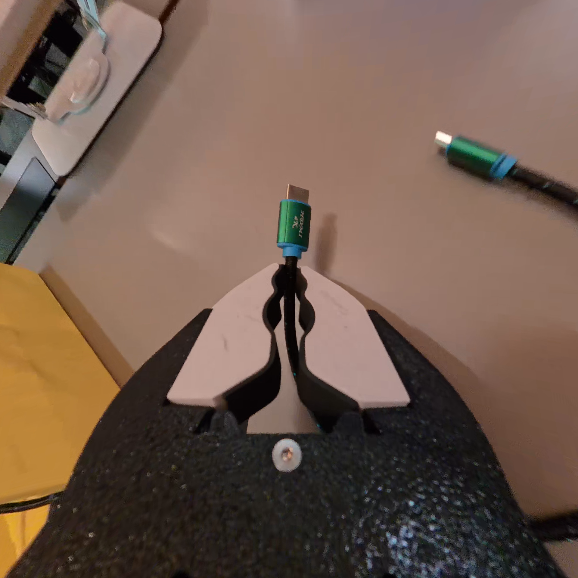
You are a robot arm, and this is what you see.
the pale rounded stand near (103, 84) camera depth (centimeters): 31
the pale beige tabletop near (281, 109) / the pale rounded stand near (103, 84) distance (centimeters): 27
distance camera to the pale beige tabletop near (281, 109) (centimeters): 20
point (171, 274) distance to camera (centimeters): 22
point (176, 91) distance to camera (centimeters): 26
